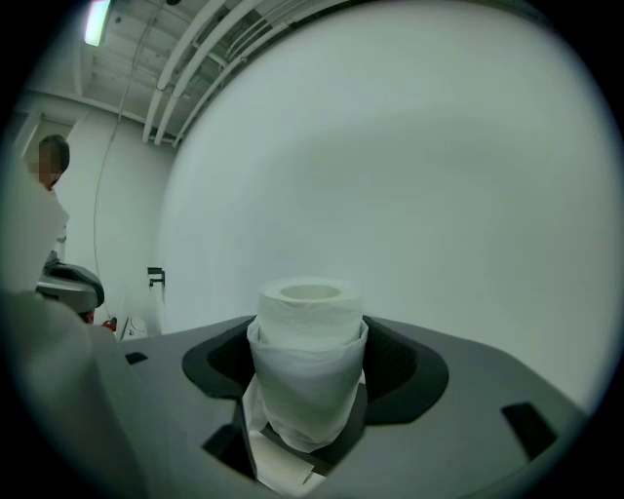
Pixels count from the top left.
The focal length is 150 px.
Pixel 241,249 lies at roughly 21.6 centimeters from the camera.
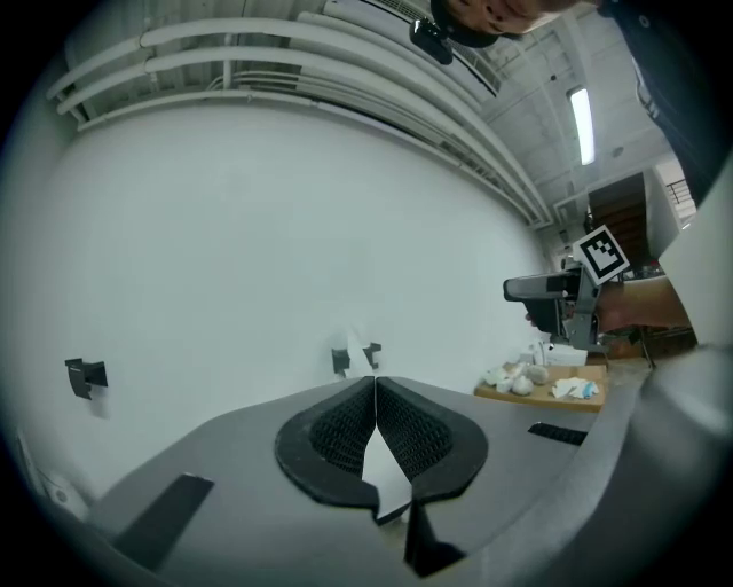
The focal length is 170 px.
Pixel 520,377 lies at roughly 79.8 centimeters from the camera.
